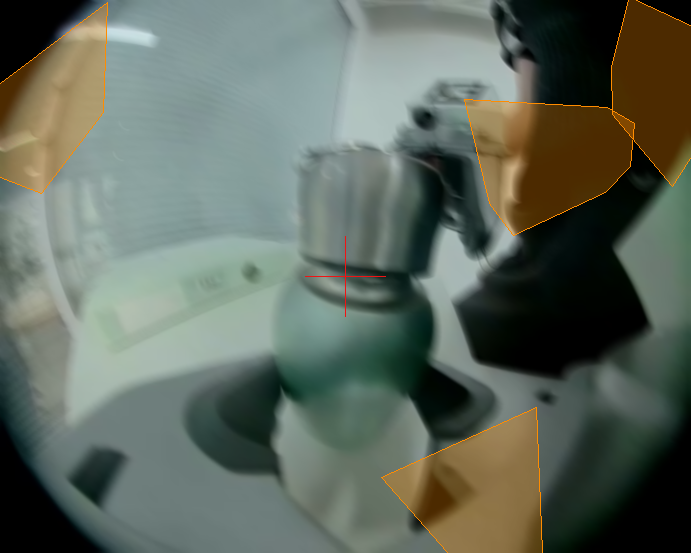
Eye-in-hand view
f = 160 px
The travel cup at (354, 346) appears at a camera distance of 2.4 inches.
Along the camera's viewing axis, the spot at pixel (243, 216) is 18.6 inches out.
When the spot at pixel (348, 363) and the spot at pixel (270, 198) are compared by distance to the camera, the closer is the spot at pixel (348, 363).
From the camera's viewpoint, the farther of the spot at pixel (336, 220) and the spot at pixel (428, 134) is the spot at pixel (428, 134).
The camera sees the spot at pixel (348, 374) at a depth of 2.5 inches.
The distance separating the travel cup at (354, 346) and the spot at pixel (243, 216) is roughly 22.8 inches.
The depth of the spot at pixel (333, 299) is 2.5 inches.
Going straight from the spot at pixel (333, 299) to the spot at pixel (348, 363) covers 1.1 inches.
